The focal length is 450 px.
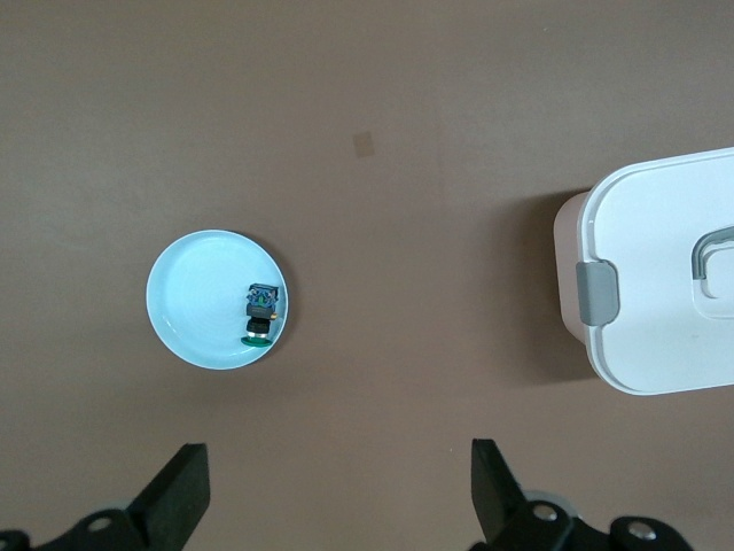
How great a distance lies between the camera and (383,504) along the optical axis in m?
0.633

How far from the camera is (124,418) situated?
0.616m

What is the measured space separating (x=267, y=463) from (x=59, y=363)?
1.043 feet

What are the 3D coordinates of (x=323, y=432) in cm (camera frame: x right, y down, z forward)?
(-6.5, 21.1, 61.8)

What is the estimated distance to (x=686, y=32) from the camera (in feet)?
1.791

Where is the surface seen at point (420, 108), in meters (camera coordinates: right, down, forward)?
(0.063, -0.216, 0.558)

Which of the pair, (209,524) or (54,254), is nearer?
(54,254)

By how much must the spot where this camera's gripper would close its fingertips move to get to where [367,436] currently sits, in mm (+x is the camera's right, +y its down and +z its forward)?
(6, 156, 455)

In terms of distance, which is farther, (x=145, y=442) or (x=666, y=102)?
(x=145, y=442)

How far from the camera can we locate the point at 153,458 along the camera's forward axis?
0.624 m

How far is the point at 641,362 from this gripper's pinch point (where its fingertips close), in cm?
40.2

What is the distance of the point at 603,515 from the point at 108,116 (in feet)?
2.848

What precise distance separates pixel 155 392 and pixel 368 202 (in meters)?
0.391

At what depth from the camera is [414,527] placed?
63.8 centimetres

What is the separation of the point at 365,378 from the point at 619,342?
31.3 centimetres

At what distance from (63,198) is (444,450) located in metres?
0.613

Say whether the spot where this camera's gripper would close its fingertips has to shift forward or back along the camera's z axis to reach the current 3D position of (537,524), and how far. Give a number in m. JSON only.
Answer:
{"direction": "back", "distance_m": 0.065}

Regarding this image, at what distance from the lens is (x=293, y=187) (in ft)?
1.877

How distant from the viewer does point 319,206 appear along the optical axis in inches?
22.65

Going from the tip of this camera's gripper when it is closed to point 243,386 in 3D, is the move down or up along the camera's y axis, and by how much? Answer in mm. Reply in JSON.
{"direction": "down", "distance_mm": 83}

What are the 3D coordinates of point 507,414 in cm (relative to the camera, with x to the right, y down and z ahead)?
(19.0, 18.6, 61.4)

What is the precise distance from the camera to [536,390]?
61.0 centimetres

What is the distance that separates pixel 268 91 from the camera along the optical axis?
21.87 inches

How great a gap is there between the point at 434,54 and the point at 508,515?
55.6 centimetres

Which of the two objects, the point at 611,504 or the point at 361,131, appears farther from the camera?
the point at 611,504
